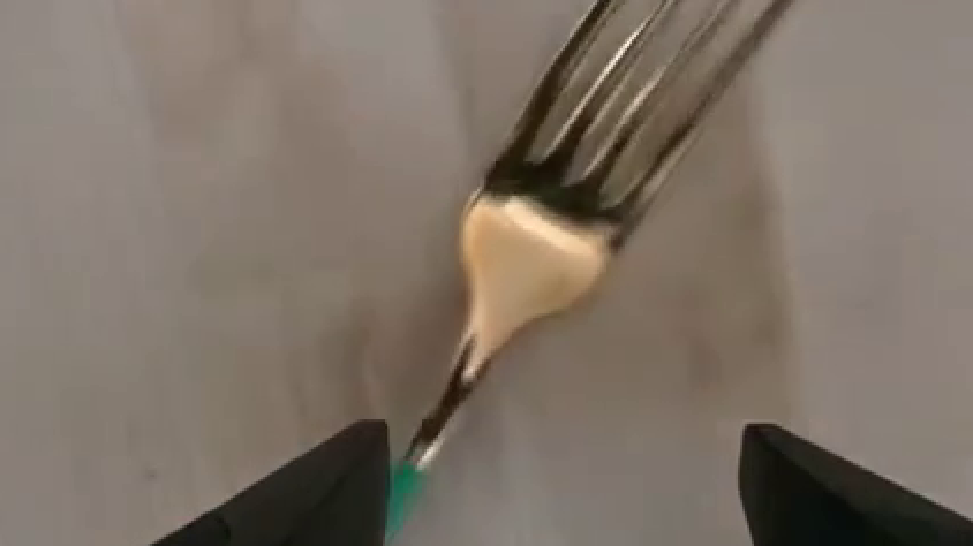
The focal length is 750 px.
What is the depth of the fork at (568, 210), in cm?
12.3
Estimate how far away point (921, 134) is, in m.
0.127
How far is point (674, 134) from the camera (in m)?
0.124
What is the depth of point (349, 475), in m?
0.083
